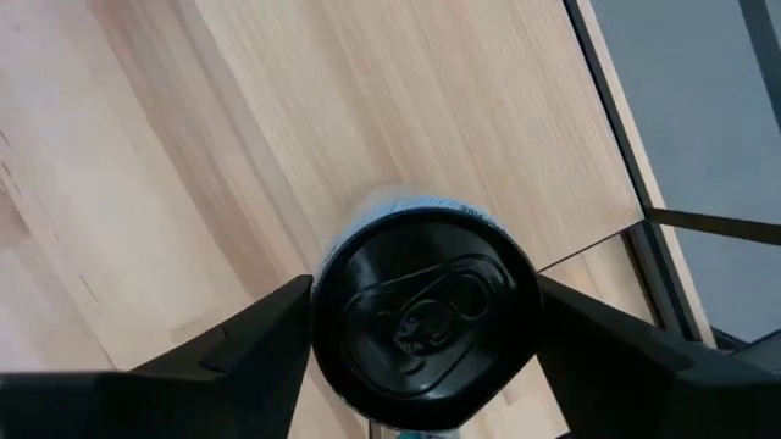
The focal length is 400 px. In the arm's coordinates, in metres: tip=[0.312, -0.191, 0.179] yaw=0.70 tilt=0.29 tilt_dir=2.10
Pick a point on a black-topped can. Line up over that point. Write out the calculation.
Black-topped can: pixel (420, 320)
Spot straight below the gripper: (425, 289)
Error right in the image ≈ -0.004 m
Error up in the image ≈ -0.003 m
Image right, in the arm's axes = (cos(yaw), sin(yaw)) = (cos(0.70), sin(0.70)) = (0.765, 0.644)
Image up, in the arm's axes = (-sin(yaw), cos(yaw)) = (-0.644, 0.765)
Move = error right × image right + error up × image up = -0.004 × (0.765, 0.644) + (-0.003) × (-0.644, 0.765) = (-0.001, -0.005) m
Goal = tip + move = (0.312, -0.191) + (-0.001, -0.005) = (0.311, -0.196) m
Distance to move = √((-0.001)² + (-0.005)²) = 0.005 m
Lined up already (within 0.02 m)? 0.005 < 0.02, so yes
